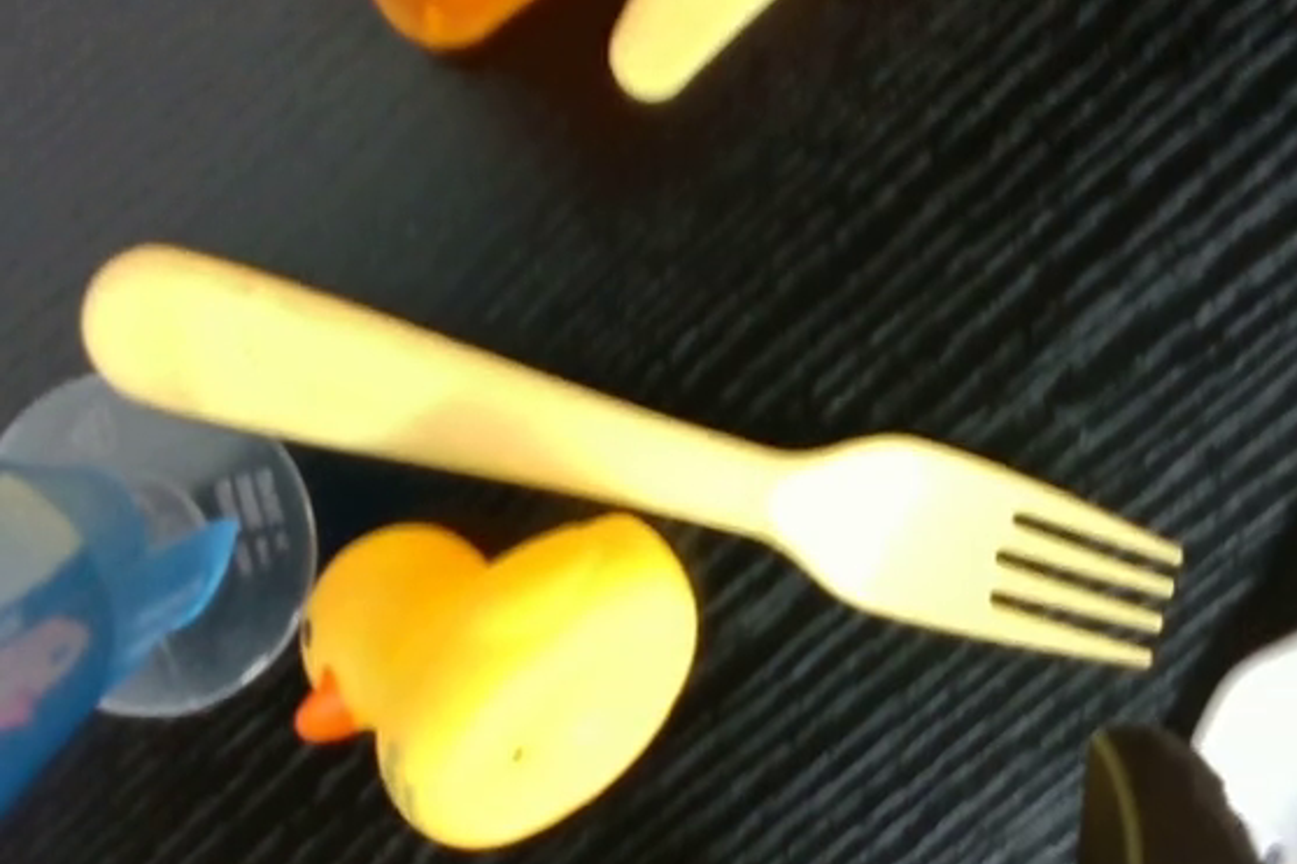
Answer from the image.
1. narrower than 0.86cm, the yellow handle at x=220, y=341?
Options: Yes | No
No
2. How long is the yellow handle at x=220, y=341 please?
Options: 10.5cm | 15.1cm
10.5cm
